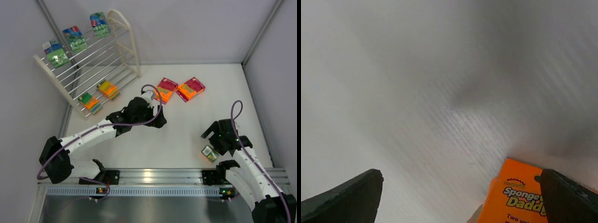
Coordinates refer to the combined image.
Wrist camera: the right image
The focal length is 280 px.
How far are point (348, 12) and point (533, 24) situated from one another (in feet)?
0.368

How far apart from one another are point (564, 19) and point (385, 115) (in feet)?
0.424

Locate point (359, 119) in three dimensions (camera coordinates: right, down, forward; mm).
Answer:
(-68, 6, 212)

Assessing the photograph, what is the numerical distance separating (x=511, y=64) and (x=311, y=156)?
8.19 inches

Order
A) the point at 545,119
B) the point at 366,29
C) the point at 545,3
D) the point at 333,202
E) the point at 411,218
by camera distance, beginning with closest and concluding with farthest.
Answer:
the point at 333,202 < the point at 545,3 < the point at 545,119 < the point at 366,29 < the point at 411,218

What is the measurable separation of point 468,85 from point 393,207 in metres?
0.140

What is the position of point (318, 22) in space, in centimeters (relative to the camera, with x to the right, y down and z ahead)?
(-8.5, -5.8, 19.0)

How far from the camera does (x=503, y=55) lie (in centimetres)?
14.6

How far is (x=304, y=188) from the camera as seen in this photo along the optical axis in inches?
11.41

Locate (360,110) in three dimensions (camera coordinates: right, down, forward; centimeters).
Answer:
(-6.5, 0.0, 20.7)

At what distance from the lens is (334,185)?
0.868 ft

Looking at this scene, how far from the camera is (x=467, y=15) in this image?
0.146 meters

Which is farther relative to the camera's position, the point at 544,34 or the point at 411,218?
the point at 411,218

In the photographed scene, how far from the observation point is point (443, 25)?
0.154 meters

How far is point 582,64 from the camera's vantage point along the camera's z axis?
0.130 m

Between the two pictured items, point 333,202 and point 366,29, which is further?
point 366,29

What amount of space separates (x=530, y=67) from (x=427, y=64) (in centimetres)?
6.0

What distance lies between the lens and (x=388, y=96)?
0.625ft

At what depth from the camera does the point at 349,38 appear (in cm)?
18.4

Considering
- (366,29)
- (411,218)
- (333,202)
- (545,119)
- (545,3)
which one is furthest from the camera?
(411,218)

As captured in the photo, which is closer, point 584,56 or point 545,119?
point 584,56

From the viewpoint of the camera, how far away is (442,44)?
15.8 cm

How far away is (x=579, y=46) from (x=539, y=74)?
0.075 feet
